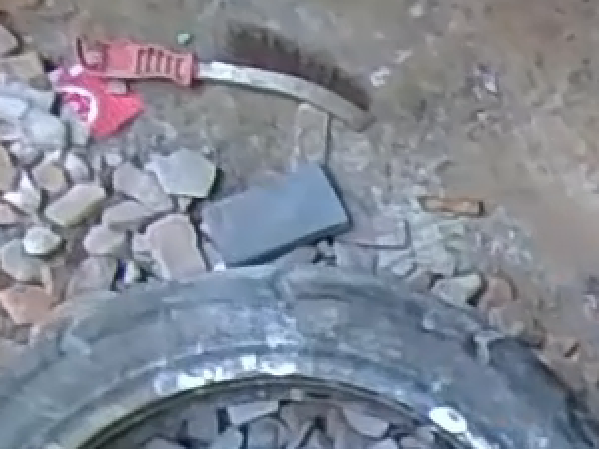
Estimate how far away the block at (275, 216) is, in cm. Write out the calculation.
Edge pixels: (206, 242), (340, 192)
Real span ≈ 10.3 cm
Apparent span = √((340 - 206)² + (242 - 192)²) = 143 px
Focal length ≈ 1120 px
Distance = focal length · real span / apparent span = 1120 · 10.3 / 143 = 80.7 cm
